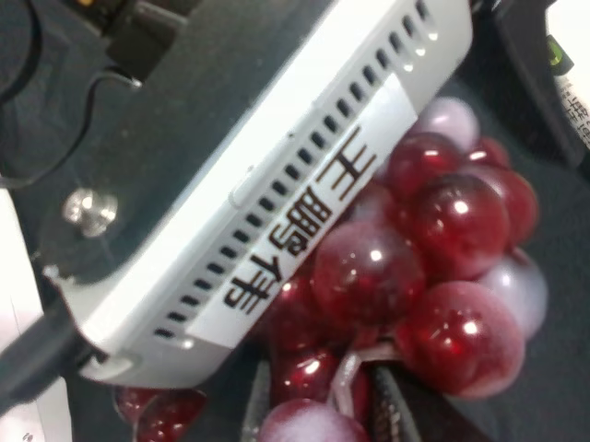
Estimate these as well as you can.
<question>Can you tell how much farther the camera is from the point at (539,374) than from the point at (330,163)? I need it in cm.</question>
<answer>32.9 centimetres.</answer>
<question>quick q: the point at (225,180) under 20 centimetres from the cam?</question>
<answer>Yes.</answer>
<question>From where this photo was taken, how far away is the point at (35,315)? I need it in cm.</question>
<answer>40.1 centimetres.</answer>
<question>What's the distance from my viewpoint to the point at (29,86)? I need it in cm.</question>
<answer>41.2 centimetres.</answer>
